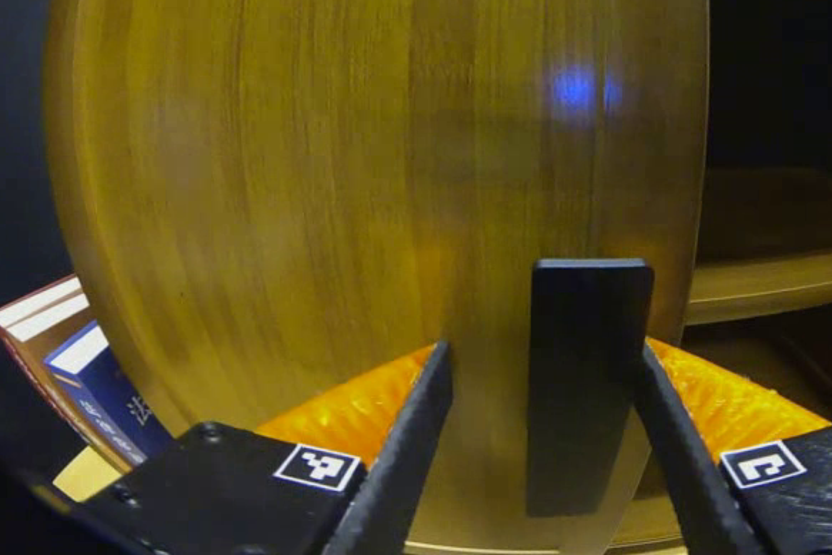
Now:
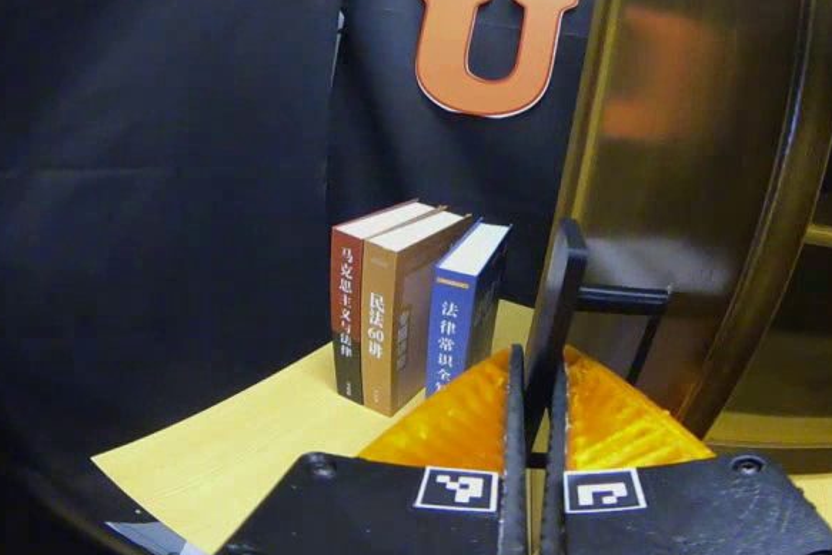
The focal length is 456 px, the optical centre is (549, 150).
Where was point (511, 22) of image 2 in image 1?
hidden
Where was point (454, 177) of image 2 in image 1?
hidden
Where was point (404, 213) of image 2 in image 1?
[67, 288]
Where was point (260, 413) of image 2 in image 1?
out of view
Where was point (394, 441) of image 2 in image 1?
on the gripper
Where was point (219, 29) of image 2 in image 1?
out of view
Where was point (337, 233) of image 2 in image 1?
out of view
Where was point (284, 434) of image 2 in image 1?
out of view
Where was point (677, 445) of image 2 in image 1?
on the gripper
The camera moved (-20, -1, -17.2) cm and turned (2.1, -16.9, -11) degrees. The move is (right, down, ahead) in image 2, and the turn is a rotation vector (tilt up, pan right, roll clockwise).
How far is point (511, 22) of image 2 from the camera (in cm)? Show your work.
Match in image 1: hidden, so can't triangulate
Estimated depth: about 77.3 cm
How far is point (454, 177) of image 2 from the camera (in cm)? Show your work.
Match in image 1: hidden, so can't triangulate
Estimated depth: about 82.4 cm
